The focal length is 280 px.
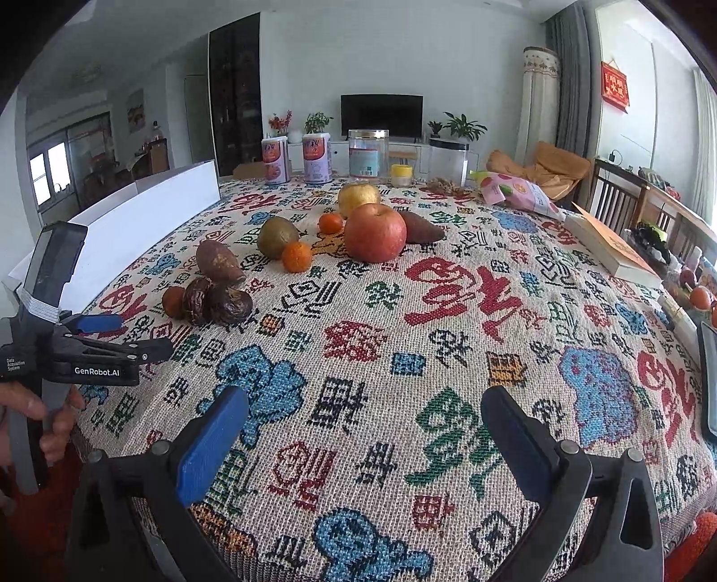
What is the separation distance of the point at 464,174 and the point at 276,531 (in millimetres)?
621

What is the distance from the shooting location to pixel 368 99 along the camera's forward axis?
2.308 m

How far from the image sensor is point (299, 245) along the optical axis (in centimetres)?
27.1

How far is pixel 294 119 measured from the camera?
2590mm

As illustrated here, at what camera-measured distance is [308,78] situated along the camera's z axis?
7.376 ft

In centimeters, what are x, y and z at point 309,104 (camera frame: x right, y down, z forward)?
(-59.4, -229.6, 245.1)

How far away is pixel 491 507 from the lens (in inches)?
4.22

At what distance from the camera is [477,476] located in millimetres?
123

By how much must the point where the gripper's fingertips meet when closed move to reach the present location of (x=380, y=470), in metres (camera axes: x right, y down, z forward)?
(0.008, 0.052, 0.002)

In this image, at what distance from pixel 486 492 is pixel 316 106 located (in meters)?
3.378

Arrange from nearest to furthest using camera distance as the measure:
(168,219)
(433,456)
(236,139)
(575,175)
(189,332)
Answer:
1. (433,456)
2. (189,332)
3. (168,219)
4. (575,175)
5. (236,139)

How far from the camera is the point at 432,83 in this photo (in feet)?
6.785

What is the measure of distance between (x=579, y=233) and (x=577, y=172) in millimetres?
1946

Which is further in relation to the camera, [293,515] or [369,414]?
[369,414]

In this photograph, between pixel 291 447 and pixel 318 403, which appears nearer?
pixel 291 447

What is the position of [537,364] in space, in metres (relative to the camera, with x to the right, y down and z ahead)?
(0.137, 0.044, 0.183)

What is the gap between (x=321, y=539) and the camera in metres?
0.100

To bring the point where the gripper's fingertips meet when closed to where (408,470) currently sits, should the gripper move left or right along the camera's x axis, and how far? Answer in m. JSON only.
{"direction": "right", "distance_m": 0.024}

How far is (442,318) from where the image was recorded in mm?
227

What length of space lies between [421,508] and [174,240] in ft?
1.617

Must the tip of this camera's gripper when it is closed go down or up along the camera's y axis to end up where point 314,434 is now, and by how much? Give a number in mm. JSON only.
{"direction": "down", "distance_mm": 38}

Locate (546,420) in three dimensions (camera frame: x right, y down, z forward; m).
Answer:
(0.123, 0.076, 0.144)

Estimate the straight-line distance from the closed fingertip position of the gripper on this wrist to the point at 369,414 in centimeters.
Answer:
4.0

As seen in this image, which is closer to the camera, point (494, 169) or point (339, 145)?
point (494, 169)

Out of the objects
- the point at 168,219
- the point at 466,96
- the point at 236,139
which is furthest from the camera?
the point at 236,139

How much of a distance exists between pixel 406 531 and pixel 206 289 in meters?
0.227

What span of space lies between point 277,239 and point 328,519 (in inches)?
10.38
